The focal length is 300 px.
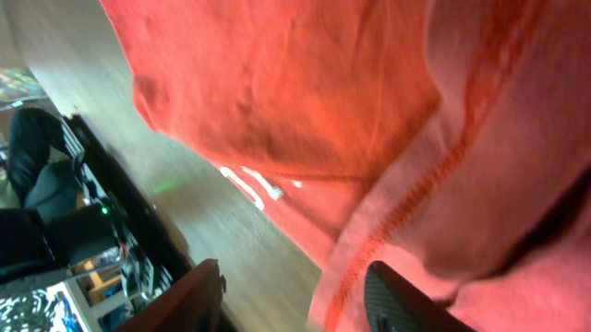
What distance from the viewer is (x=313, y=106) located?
0.12 metres

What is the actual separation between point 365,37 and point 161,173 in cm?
27.0

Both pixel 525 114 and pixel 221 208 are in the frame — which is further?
pixel 221 208

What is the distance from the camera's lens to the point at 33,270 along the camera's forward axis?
0.955 feet

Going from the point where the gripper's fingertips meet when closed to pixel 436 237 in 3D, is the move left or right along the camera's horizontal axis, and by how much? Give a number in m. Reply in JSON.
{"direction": "right", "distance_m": 0.044}

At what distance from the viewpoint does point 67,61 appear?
410mm

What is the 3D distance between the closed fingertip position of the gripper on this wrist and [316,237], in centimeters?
7.0

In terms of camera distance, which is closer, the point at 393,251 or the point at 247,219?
the point at 393,251

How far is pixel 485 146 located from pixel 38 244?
15.39 inches

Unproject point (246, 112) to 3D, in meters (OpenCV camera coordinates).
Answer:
(-0.023, -0.026, 0.146)

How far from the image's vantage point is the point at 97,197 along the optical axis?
0.38 meters

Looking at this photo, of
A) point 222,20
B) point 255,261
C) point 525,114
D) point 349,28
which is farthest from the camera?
point 255,261

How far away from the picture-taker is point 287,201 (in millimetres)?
167

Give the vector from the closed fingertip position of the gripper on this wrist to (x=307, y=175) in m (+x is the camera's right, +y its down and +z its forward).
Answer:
(0.007, -0.030, 0.035)

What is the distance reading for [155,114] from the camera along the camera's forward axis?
20.7cm

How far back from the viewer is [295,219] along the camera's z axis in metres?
0.17

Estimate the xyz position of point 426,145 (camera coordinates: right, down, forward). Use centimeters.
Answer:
(4.0, -0.6, 8.9)

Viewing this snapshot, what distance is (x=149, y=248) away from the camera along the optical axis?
1.101ft

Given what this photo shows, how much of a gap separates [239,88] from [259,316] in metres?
0.20

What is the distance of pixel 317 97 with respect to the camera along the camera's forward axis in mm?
116

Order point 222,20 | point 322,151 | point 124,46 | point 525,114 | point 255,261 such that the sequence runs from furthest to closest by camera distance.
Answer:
1. point 255,261
2. point 124,46
3. point 222,20
4. point 322,151
5. point 525,114

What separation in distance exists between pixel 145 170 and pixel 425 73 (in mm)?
322

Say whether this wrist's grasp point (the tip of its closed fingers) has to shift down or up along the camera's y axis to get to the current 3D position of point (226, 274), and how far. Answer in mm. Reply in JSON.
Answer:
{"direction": "down", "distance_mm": 65}

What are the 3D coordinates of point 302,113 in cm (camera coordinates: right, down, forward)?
(0.4, -2.1, 12.4)

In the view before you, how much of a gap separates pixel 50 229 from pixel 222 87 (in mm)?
302
